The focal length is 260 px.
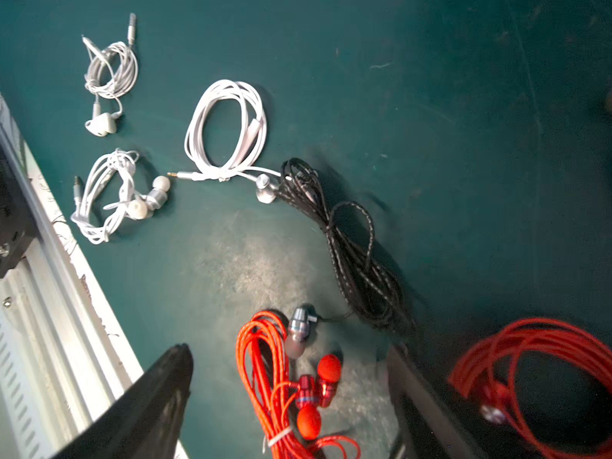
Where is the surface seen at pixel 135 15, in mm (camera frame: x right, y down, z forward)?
(-170, -198, 231)

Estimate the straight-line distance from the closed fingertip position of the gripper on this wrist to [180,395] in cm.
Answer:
3.7

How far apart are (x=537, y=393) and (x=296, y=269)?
122 millimetres

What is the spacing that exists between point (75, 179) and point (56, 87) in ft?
0.421

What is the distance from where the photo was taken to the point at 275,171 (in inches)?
6.81

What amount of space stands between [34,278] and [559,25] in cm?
43.1

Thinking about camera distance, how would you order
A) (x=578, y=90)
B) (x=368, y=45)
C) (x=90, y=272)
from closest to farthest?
(x=578, y=90) < (x=368, y=45) < (x=90, y=272)

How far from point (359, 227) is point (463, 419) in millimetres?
97

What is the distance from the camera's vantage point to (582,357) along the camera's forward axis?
0.391 ft

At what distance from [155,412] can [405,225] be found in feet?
0.437

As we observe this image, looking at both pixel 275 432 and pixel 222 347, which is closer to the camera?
pixel 275 432

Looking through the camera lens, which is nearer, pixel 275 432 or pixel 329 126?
pixel 275 432

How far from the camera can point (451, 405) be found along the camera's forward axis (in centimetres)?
7.2

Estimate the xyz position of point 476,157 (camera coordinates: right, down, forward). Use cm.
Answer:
(8.8, -3.5, 14.1)

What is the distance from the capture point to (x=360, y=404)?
14.6cm

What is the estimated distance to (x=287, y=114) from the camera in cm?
17.4

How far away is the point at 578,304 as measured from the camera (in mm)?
126

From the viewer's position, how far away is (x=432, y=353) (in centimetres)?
13.9

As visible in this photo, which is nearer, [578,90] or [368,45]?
[578,90]

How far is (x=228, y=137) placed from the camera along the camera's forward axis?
187mm

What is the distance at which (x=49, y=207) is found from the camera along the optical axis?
0.793ft

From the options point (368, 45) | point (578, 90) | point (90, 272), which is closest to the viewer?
point (578, 90)

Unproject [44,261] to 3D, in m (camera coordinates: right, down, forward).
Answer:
(-0.260, 0.029, 0.233)

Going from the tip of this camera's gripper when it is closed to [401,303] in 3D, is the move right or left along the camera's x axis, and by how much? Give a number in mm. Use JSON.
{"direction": "right", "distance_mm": 57}

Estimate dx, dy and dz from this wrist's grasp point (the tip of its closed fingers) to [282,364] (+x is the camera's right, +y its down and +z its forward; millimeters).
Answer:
(-5, 25, 51)

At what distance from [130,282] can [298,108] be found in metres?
0.183

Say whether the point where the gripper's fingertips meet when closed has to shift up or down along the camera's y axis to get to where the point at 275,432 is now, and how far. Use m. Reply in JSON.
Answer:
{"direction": "down", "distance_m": 0.054}
